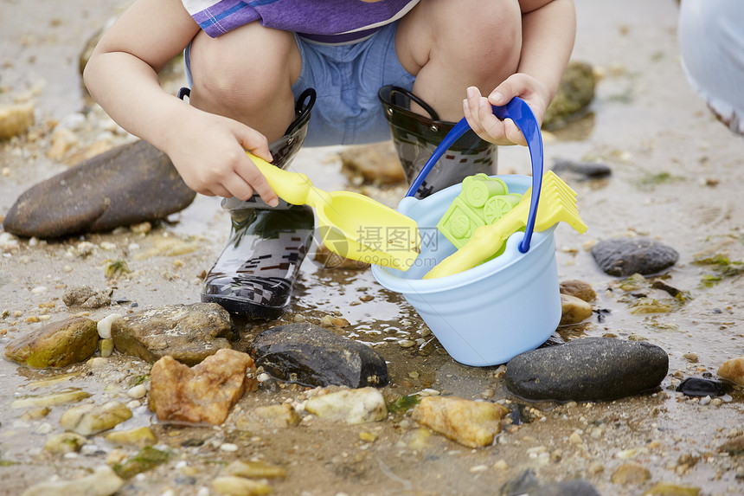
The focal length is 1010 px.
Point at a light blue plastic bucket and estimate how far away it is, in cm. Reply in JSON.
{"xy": [483, 290], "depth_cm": 80.9}
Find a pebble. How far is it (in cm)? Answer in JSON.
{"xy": [317, 357], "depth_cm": 83.5}
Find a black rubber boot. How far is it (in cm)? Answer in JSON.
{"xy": [264, 241], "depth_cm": 100.7}
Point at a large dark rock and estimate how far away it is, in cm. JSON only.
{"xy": [587, 370], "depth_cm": 80.1}
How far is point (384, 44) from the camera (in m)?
0.99
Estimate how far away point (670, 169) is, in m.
1.32
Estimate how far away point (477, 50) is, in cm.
91.4
